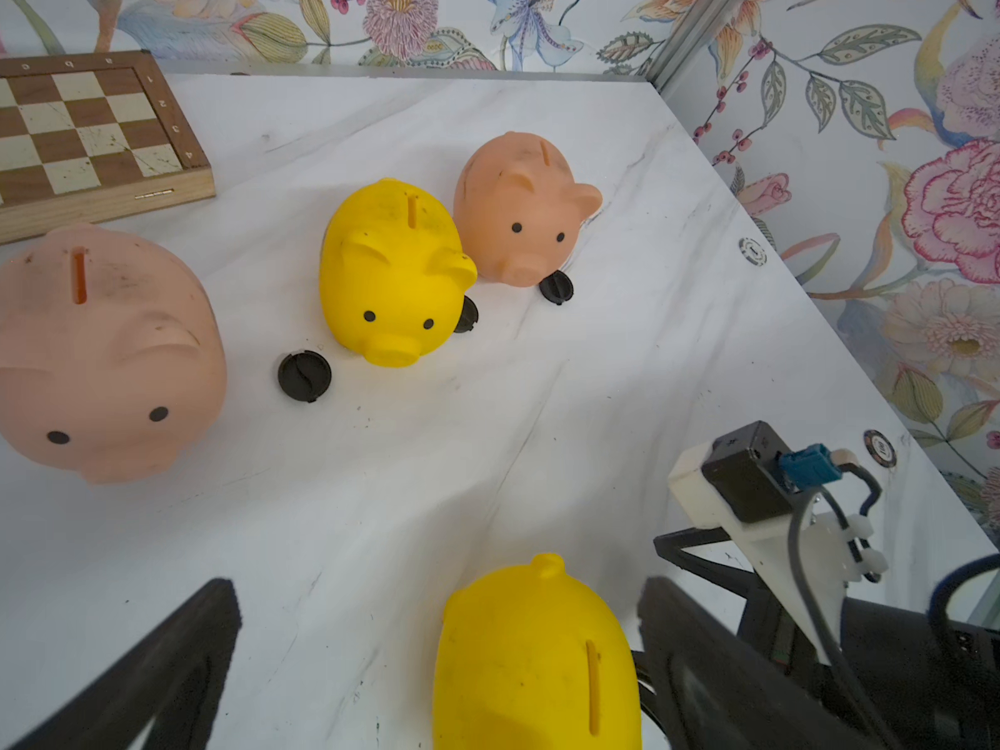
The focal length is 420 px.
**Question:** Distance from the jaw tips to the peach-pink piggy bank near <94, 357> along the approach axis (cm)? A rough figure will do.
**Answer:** roughly 9 centimetres

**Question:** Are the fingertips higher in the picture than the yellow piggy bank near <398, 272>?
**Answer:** no

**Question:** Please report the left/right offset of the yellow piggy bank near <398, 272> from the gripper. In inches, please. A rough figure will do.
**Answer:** 1 inch left

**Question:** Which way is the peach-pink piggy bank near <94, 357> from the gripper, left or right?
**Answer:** left

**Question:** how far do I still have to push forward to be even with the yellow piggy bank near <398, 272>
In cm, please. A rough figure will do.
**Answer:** roughly 18 centimetres

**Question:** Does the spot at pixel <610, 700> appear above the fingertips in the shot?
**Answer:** no

